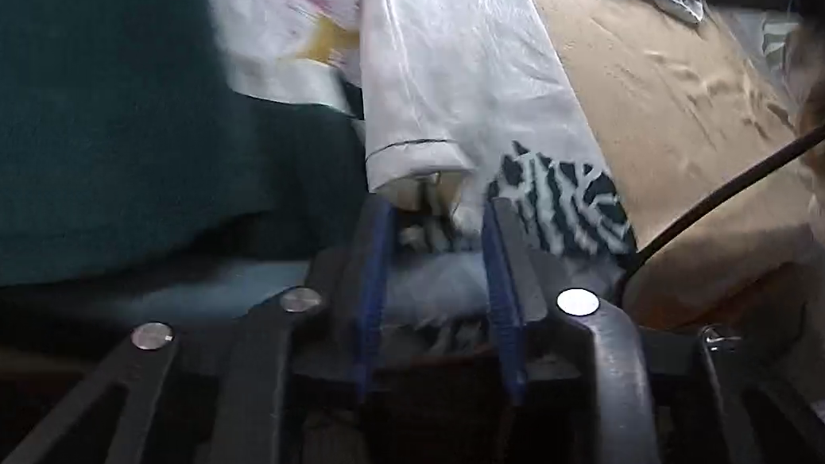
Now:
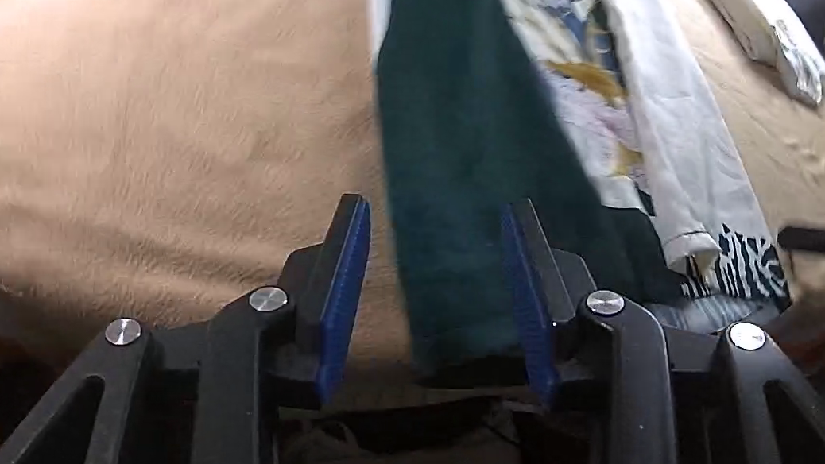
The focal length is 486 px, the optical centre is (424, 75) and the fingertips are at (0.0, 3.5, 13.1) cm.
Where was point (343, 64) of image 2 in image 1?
out of view
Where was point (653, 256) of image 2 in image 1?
[337, 174]
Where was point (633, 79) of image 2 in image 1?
out of view
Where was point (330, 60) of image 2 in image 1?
out of view
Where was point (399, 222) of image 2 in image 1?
out of view
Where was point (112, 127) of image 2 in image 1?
out of view
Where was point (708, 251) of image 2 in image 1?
[449, 171]
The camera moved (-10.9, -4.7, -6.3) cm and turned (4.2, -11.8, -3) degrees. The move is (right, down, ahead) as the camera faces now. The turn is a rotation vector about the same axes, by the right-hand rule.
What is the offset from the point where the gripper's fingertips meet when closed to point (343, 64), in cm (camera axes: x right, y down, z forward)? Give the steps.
Match in image 1: out of view, so can't triangulate
Depth by eye ~ 21.5 cm
Right of the camera = (x - centre x) * depth / focal length = (343 - 424) * 21.5 / 486 = -3.6 cm
Down from the camera = (y - centre y) * depth / focal length = (64 - 75) * 21.5 / 486 = -0.5 cm
Offset = (right, down, depth) - fingertips = (-3.6, -0.5, 21.5) - (0.0, 3.5, 13.1) = (-3.6, -4.0, 8.4) cm
Between the fingers? no
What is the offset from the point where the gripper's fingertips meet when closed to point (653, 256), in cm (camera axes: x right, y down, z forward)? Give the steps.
Match in image 1: (337, 174)
Lens distortion: too large to triangulate
Depth by eye ~ 20.8 cm
Right of the camera ~ 11.3 cm
Down from the camera ~ 8.9 cm
Offset = (right, down, depth) - fingertips = (11.3, 8.9, 20.8) - (0.0, 3.5, 13.1) = (11.3, 5.4, 7.7) cm
Between the fingers? no
